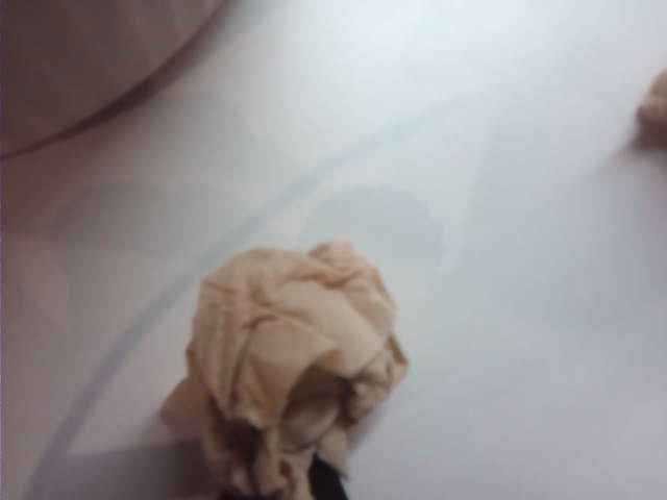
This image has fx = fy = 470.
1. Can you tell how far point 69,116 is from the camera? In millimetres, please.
Roughly 104 mm.
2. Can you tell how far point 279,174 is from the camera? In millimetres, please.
Roughly 113 mm.
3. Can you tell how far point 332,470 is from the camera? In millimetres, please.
Roughly 82 mm.
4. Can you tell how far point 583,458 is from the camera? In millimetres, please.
Roughly 113 mm.
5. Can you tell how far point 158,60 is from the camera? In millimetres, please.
Roughly 110 mm.
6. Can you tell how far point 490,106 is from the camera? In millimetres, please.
Roughly 121 mm.
